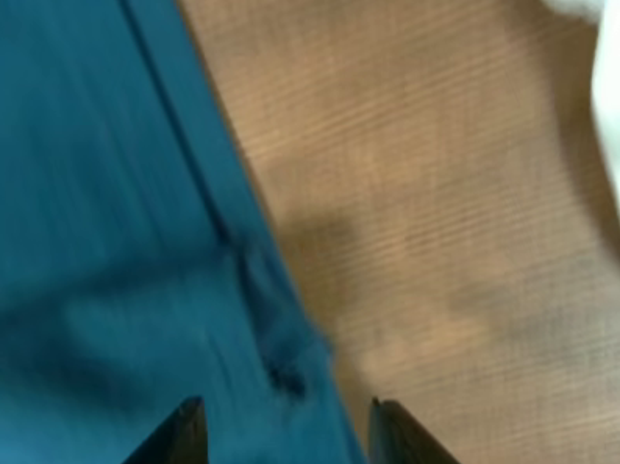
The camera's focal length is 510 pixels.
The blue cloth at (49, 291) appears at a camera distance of 16.5 centimeters.
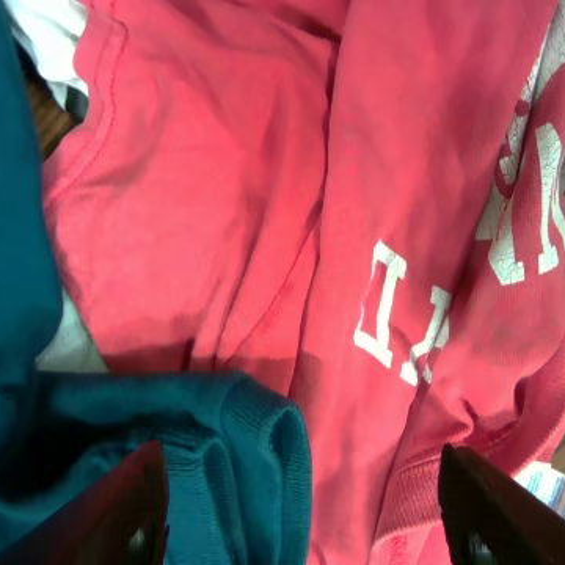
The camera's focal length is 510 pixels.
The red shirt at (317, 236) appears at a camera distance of 17.5 centimeters.
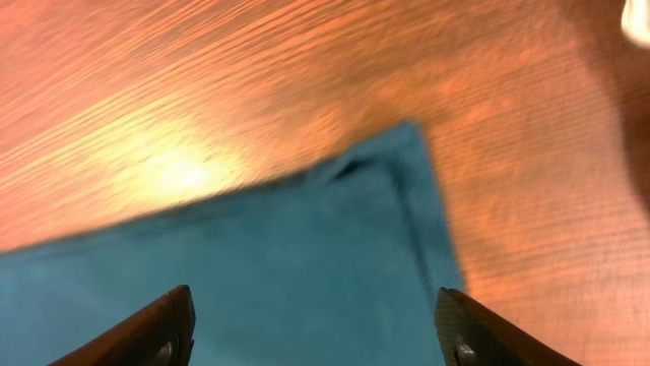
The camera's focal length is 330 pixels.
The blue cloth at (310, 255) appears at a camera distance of 16.0 centimeters.
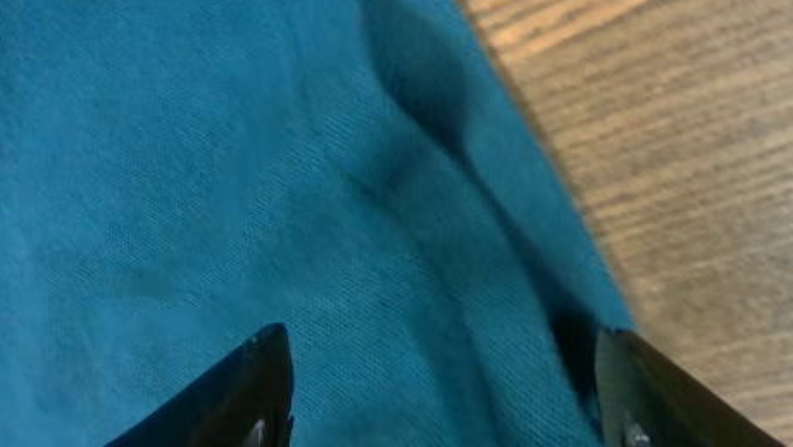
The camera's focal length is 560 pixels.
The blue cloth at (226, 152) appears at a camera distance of 12.7 centimeters.
